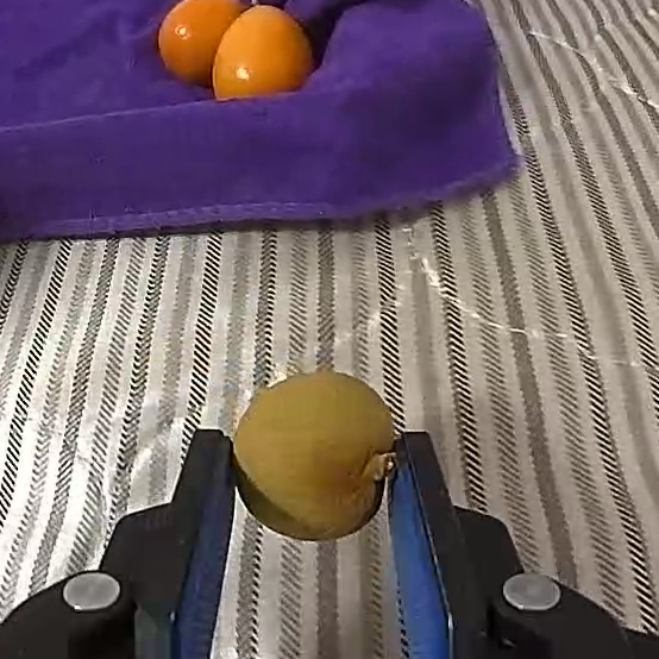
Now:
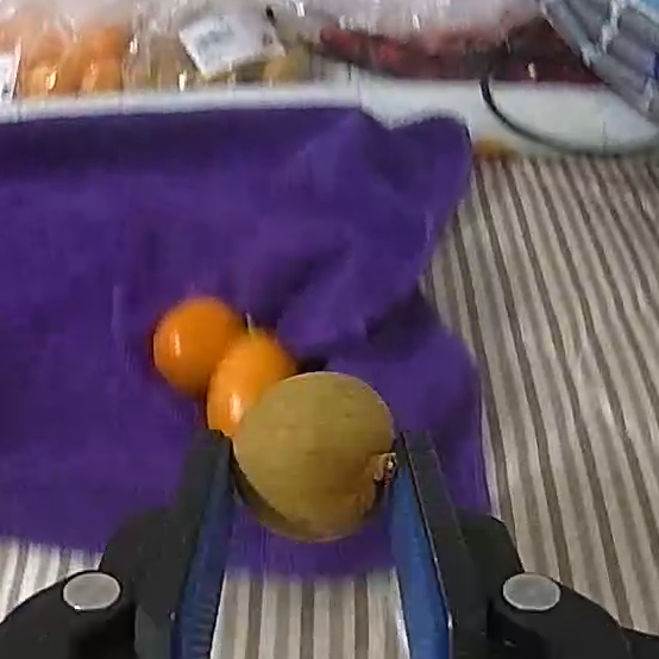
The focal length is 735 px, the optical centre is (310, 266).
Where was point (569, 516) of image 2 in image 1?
[599, 170]
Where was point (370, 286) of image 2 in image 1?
out of view
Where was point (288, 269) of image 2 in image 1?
out of view
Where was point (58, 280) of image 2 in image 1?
[65, 28]
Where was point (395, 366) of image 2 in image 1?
[403, 15]
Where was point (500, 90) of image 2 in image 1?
out of view
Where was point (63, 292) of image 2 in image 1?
[70, 35]
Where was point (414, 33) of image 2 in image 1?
out of view
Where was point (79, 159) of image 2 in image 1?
out of view
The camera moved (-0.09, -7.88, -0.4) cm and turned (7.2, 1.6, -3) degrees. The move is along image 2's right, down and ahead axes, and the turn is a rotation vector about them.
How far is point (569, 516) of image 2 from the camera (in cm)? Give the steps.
Match in image 1: (599, 170)
Lens distortion: too large to triangulate
Depth by eye ~ 21.7 cm
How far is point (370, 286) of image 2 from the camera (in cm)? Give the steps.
Match in image 1: out of view, so can't triangulate
Depth by eye ~ 23.2 cm
